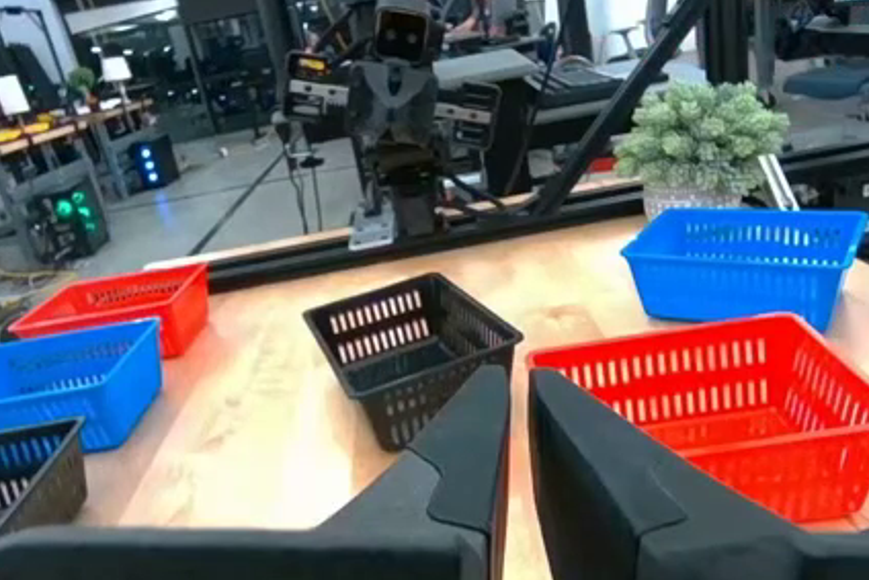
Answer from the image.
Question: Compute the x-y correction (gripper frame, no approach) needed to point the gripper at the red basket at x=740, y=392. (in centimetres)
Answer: Right: 15.4 centimetres, down: 13.1 centimetres.

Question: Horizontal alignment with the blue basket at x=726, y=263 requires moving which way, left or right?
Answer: Right.

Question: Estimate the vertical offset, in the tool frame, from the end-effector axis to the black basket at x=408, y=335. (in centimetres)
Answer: Down: 16.4 centimetres.

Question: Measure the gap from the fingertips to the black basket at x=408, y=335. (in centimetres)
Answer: About 42.9 centimetres.

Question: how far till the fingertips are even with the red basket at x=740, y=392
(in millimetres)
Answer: About 239 millimetres.

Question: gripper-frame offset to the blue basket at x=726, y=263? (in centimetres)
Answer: Right: 17.5 centimetres, down: 8.4 centimetres, forward: 33.4 centimetres.

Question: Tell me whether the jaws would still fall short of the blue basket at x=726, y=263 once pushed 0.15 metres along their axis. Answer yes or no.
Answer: Yes.

